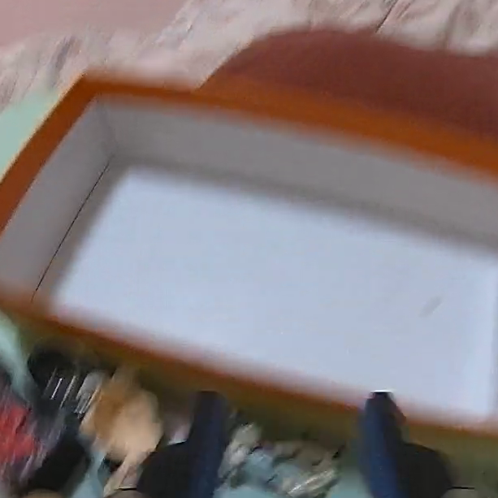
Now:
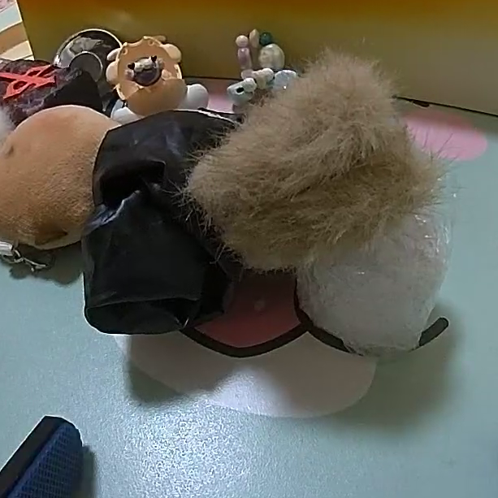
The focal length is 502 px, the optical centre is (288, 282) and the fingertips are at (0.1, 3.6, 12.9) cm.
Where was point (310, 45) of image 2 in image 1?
[292, 409]
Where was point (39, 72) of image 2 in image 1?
[15, 421]
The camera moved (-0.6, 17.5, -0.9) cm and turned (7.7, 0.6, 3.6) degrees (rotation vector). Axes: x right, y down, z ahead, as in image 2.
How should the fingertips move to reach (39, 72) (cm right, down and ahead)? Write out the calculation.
Match in image 1: (15, 421)
Lens distortion: too large to triangulate
Depth by eye ≈ 17.4 cm
Right of the camera ≈ -10.2 cm
Down from the camera ≈ -8.6 cm
Offset = (right, down, depth) - fingertips = (-10.2, -8.6, 17.4) - (0.1, 3.6, 12.9) = (-10.3, -12.2, 4.5) cm
Would closing now pinch that exact spot? no
